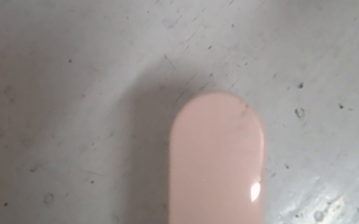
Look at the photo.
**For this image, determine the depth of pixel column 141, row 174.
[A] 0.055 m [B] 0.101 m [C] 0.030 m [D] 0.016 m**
[B] 0.101 m

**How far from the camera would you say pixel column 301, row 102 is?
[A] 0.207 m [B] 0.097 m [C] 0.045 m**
[B] 0.097 m

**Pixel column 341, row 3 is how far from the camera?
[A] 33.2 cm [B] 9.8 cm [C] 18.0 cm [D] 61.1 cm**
[B] 9.8 cm

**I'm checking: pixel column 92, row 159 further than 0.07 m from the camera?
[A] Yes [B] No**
[A] Yes

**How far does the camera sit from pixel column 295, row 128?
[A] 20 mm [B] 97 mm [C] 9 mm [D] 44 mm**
[B] 97 mm

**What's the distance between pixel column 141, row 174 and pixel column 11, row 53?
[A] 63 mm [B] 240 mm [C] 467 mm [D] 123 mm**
[A] 63 mm

